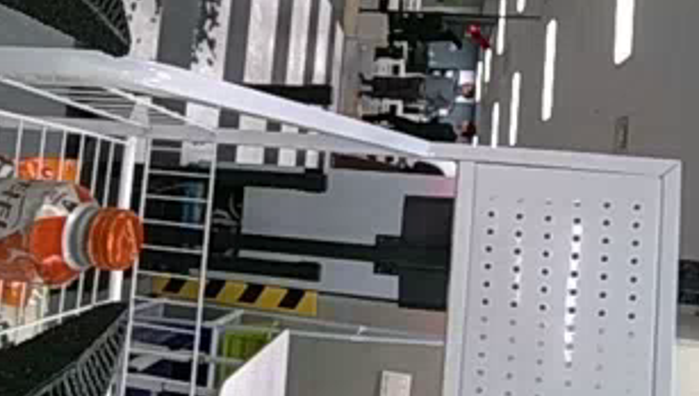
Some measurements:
Q1. At which pixel can you see the orange bottle, and how far away, in cm?
A1. [14, 233], 27 centimetres

Q2. Judging by depth only, is pixel [463, 310] nearer to the viewer than pixel [26, 242]?
A2. nope

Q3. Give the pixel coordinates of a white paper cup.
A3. The camera can't see the white paper cup from here.

